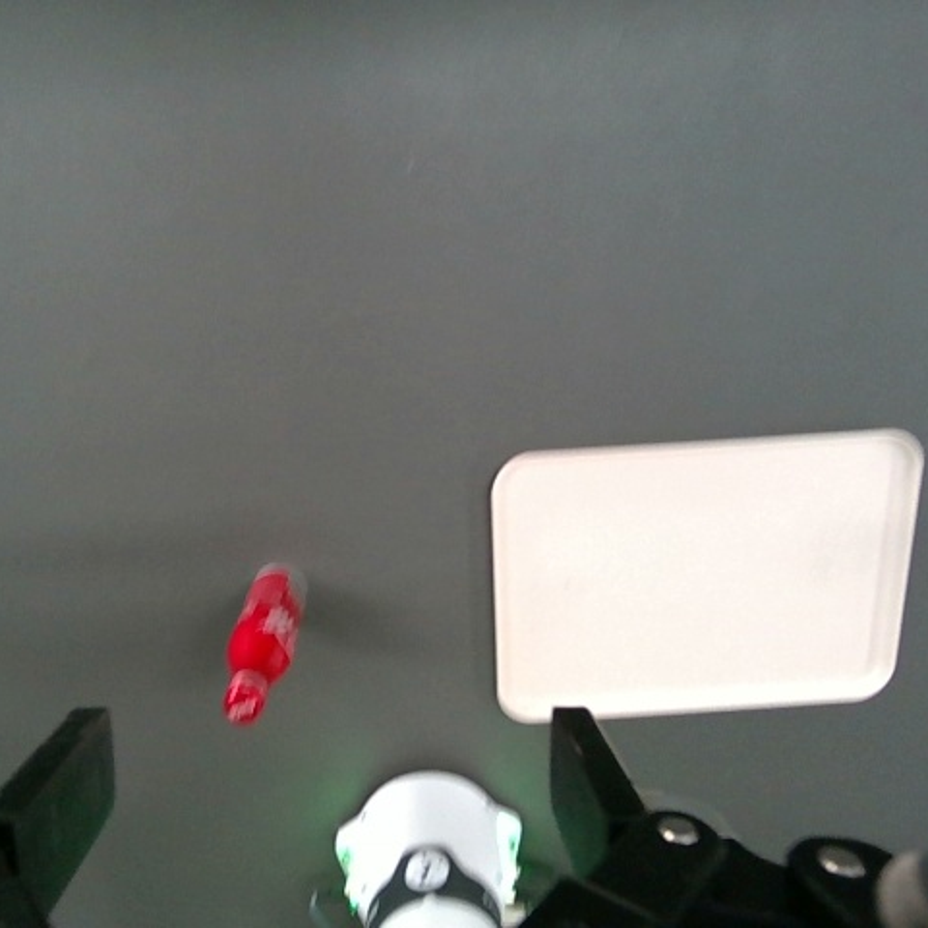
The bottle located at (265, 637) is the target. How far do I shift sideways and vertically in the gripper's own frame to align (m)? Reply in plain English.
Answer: The sideways and vertical offset from the gripper's axis to the bottle located at (265, 637) is 0.073 m left and 0.132 m down.
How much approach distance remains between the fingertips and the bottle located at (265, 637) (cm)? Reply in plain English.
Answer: For the fingertips to be even with the bottle located at (265, 637), the arm must advance 40.4 cm.
